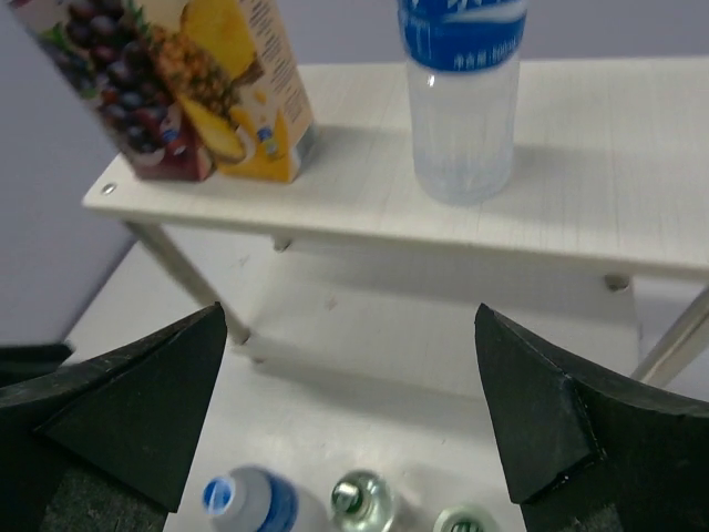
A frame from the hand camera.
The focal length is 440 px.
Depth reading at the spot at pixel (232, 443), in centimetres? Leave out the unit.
57.4
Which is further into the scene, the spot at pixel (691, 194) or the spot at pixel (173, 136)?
spot at pixel (173, 136)
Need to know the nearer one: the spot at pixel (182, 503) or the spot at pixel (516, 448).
spot at pixel (516, 448)
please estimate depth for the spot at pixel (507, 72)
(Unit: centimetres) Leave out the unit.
21.3
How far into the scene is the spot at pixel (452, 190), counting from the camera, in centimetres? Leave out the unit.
27.2
